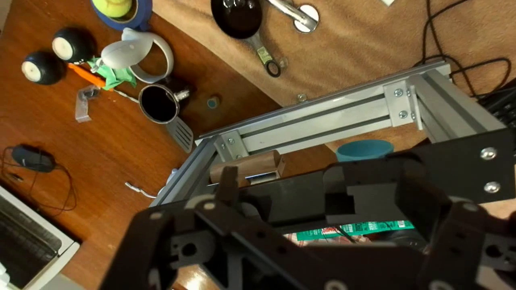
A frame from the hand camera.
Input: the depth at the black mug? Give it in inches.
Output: 22.4
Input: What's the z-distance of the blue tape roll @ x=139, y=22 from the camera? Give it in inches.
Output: 20.9
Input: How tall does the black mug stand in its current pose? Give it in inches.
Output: 3.4
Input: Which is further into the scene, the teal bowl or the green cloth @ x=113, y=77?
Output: green cloth
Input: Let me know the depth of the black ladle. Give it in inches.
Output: 20.0
